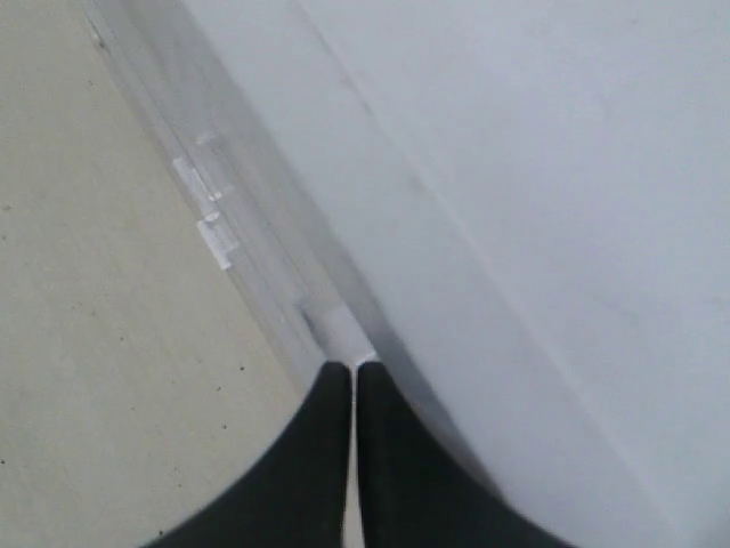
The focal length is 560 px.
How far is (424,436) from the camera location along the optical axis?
86 millimetres

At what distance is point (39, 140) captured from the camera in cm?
34.7

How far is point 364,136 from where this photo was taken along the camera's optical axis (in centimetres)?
10.5

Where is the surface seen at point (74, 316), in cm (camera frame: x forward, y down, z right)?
(31.5, 3.7, -16.0)

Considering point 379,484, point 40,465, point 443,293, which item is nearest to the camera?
point 379,484

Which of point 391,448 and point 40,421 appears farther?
point 40,421

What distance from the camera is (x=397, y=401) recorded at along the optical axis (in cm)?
9.7

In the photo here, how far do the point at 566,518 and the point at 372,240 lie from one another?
2.09 inches

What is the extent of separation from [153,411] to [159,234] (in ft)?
0.335

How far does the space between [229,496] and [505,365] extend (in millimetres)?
49

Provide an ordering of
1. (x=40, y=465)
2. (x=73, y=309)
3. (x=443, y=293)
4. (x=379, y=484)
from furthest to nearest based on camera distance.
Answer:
(x=73, y=309) > (x=40, y=465) > (x=443, y=293) > (x=379, y=484)

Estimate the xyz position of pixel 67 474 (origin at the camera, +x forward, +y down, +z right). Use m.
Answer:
(0.289, 0.114, -0.150)

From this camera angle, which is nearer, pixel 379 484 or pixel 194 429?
pixel 379 484

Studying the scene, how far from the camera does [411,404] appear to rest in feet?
0.316

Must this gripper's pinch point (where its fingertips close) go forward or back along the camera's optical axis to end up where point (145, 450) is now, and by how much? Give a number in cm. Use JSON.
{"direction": "forward", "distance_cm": 17.7}

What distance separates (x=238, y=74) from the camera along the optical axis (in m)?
0.106

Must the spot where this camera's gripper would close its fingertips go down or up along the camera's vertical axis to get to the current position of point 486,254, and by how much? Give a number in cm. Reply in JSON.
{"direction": "up", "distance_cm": 3.1}

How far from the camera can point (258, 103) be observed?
104mm

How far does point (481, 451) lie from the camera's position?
3.50 inches

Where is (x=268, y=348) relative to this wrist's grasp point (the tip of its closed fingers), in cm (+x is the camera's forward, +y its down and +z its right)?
(20.5, 2.5, -5.4)

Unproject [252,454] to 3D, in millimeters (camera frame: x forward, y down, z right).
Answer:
(305, 110, -60)

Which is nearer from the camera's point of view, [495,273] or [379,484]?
[379,484]

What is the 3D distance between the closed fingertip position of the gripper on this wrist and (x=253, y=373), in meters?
0.212

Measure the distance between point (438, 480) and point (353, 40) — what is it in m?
0.084

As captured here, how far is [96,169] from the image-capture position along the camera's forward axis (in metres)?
0.346

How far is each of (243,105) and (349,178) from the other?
0.026 meters

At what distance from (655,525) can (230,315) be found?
0.268 metres
